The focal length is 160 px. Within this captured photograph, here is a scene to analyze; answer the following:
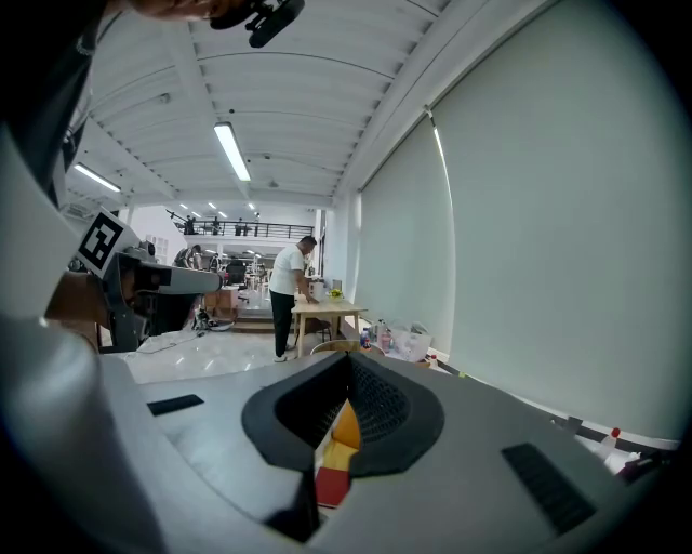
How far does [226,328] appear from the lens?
2.487 metres

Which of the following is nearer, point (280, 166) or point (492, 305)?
point (492, 305)

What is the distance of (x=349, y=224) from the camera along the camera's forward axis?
2586 mm

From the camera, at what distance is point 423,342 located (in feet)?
3.875

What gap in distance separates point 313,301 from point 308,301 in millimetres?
57

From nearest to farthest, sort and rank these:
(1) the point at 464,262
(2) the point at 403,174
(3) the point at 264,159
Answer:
1. (1) the point at 464,262
2. (2) the point at 403,174
3. (3) the point at 264,159

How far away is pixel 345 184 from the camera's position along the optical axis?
2663mm

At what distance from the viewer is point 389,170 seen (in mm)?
1718

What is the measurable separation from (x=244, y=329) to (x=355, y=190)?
10.149 feet

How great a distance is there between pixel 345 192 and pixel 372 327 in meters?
2.335

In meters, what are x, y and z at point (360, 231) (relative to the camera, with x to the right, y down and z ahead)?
(0.223, -0.644, 2.577)

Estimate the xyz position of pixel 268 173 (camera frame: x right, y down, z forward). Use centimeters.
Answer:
(-139.2, -174.4, 252.8)

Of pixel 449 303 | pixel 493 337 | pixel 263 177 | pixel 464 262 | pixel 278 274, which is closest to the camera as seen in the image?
pixel 493 337

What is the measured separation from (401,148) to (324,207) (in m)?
2.311

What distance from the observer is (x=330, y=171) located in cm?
258.4

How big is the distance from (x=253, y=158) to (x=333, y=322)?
302.4 cm

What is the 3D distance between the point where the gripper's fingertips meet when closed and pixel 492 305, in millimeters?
976

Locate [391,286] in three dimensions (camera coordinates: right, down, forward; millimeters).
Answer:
(479, 158, 1697)

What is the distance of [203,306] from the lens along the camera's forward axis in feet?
8.548

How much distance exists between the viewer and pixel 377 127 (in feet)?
4.713

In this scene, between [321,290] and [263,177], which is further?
[263,177]

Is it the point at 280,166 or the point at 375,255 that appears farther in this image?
the point at 280,166

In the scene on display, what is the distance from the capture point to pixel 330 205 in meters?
3.540

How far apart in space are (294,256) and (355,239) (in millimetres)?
1104

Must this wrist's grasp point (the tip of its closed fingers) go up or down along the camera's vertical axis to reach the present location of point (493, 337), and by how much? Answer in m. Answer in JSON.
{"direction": "down", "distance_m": 0.292}

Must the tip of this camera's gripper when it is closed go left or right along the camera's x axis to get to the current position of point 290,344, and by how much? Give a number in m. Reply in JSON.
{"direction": "left", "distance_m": 0.859}

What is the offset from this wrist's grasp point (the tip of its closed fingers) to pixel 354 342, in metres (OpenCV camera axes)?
(0.081, 0.652, 1.443)
